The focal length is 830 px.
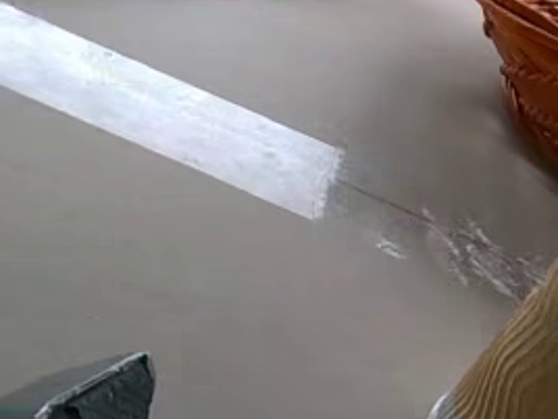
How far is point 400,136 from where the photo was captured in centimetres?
36.5

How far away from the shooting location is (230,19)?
1.365 feet

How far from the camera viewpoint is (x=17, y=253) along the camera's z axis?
260 millimetres

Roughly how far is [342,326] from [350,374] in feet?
0.07

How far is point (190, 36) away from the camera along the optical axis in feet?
1.28

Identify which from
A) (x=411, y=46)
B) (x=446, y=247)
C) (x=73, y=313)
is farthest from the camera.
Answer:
(x=411, y=46)

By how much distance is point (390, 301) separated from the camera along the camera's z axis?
0.28 meters

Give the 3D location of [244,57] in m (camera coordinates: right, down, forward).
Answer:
(-0.014, -0.069, 0.387)

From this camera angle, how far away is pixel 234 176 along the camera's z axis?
0.31 meters

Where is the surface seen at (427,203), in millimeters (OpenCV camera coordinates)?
(60, -2, 328)

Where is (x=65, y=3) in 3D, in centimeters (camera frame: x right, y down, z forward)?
(-9.4, -9.1, 38.8)

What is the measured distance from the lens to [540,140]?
15.03 inches

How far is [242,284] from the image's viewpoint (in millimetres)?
269

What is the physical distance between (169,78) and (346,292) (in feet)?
0.44

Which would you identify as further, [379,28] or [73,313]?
[379,28]

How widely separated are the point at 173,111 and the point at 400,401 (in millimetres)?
156

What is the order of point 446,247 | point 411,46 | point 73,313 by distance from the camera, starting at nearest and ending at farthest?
point 73,313 < point 446,247 < point 411,46

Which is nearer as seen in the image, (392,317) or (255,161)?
(392,317)

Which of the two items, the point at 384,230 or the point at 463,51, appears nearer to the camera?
the point at 384,230

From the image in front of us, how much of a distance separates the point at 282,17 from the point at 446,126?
4.22 inches

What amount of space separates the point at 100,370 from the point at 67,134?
0.763 ft

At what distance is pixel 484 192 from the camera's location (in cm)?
34.5
